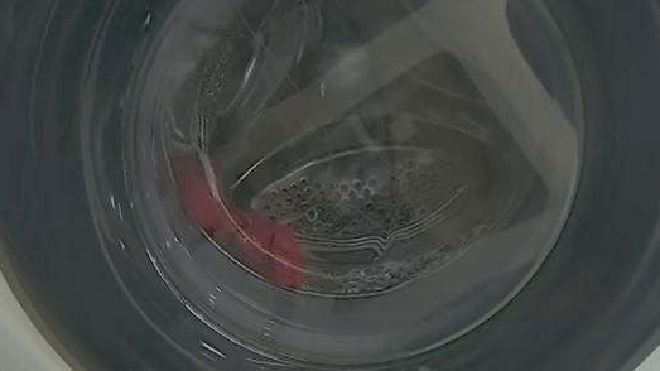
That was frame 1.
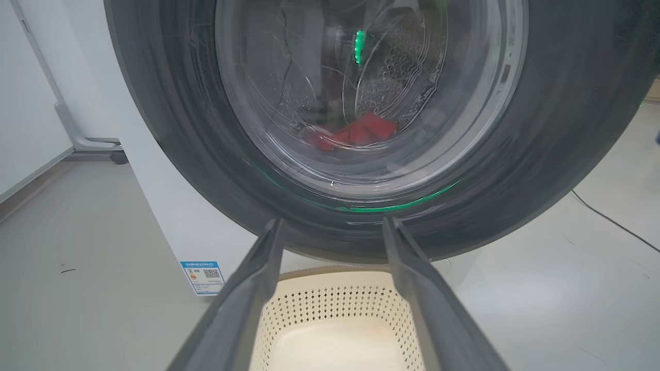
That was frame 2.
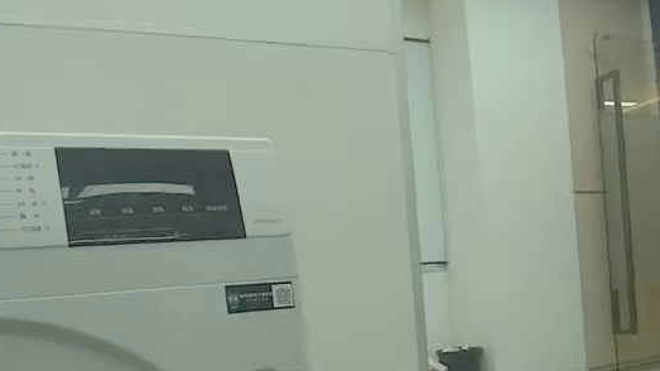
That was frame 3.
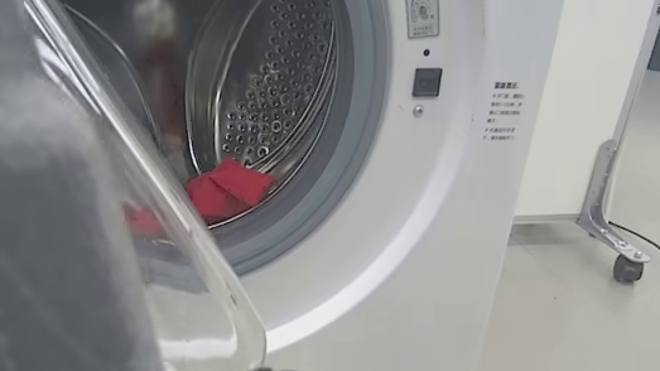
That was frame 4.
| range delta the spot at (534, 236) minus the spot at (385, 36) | 952 millimeters |
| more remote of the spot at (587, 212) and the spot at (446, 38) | the spot at (587, 212) |
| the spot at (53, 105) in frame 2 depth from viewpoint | 714 millimeters |
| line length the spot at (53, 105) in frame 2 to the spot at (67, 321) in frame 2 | 729 millimeters |
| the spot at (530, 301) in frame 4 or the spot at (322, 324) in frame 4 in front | the spot at (322, 324) in frame 4 |
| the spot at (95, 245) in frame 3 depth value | 402 millimeters |
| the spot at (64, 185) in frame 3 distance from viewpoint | 401 millimeters |
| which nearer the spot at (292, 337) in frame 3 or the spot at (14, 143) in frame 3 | the spot at (14, 143) in frame 3 |
